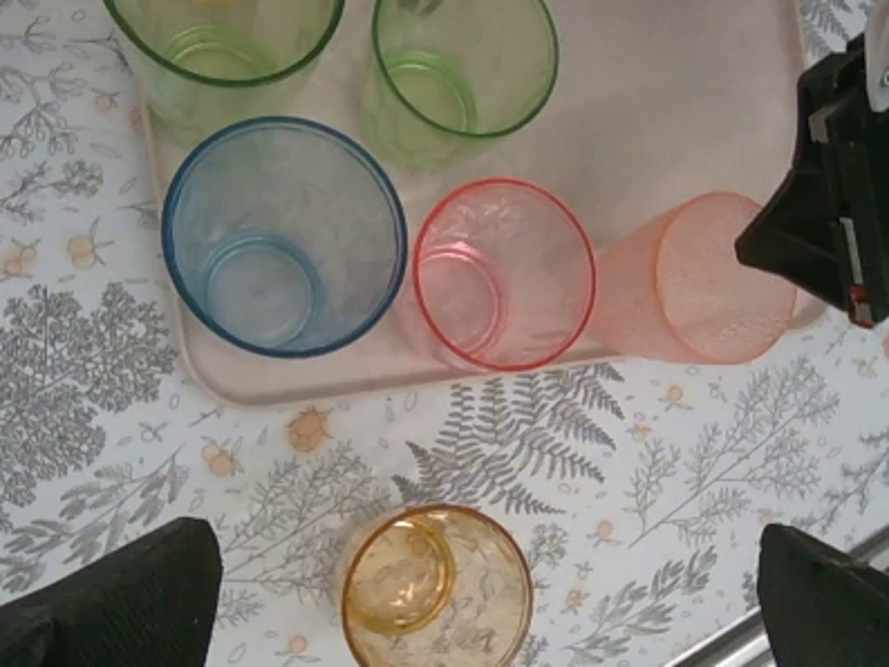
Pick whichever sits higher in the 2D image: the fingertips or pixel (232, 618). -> the fingertips
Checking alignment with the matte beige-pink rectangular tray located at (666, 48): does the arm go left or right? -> right
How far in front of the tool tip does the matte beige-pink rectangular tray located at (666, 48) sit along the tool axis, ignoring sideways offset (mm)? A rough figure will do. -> 414
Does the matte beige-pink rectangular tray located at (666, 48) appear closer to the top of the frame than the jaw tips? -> yes
